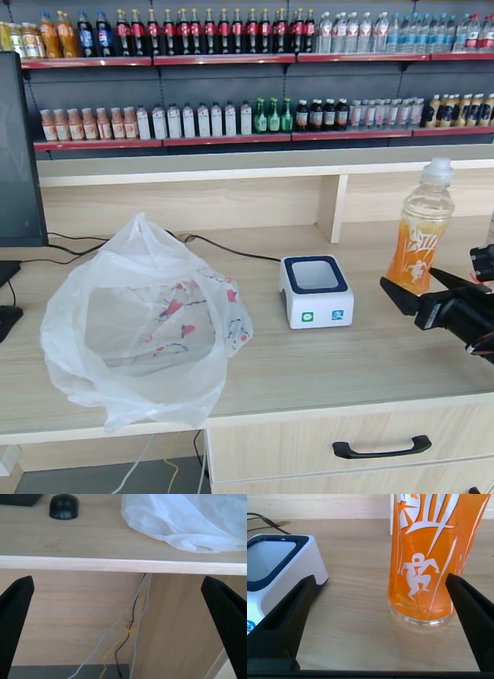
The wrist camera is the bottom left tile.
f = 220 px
foreground pick, pixel (x=36, y=601) vs pixel (x=223, y=537): Pixel (x=223, y=537).
more remote of pixel (x=155, y=597) and pixel (x=184, y=496): Pixel (x=155, y=597).
pixel (x=157, y=496) or pixel (x=221, y=668) farther away: Pixel (x=221, y=668).
pixel (x=156, y=525) distance to camera: 0.335 m.
distance pixel (x=221, y=668) to pixel (x=156, y=525): 0.331 m.
pixel (x=184, y=496) → pixel (x=36, y=601) length: 0.757 m.
